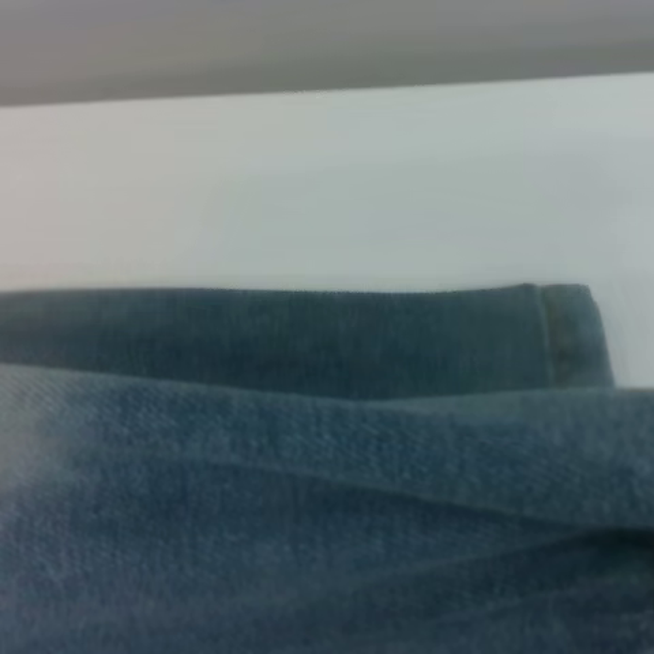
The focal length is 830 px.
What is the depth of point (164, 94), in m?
0.39
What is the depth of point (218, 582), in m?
0.23
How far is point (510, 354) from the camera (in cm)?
27.0
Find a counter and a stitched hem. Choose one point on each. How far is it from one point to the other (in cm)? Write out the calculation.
Counter: at (545, 176), depth ≈ 30.3 cm
Stitched hem: at (567, 335), depth ≈ 27.1 cm
Offset across the image ≈ 5.8 cm
Depth offset = 30.3 - 27.1 = 3.2 cm
Distance = sqrt(offset across the image^2 + depth offset^2) = sqrt(5.8^2 + 3.2^2) = 6.6 cm
